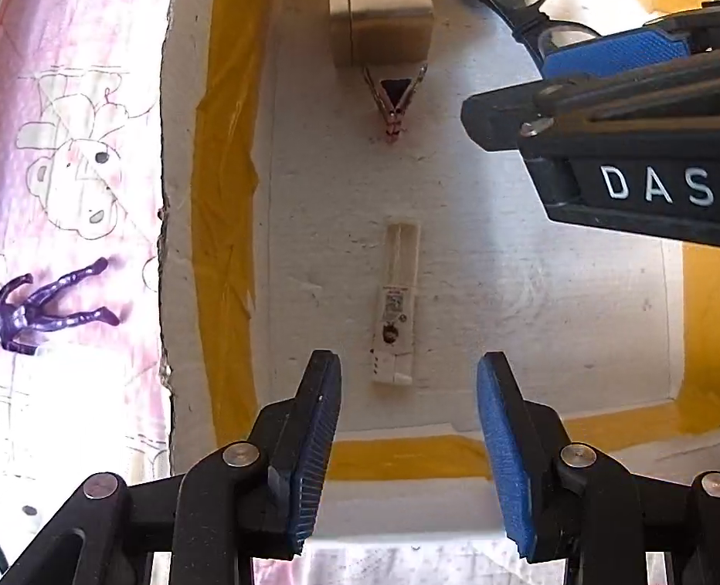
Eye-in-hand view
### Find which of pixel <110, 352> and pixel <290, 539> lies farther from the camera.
pixel <110, 352>

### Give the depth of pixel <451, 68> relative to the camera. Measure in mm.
237

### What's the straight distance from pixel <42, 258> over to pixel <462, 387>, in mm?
248

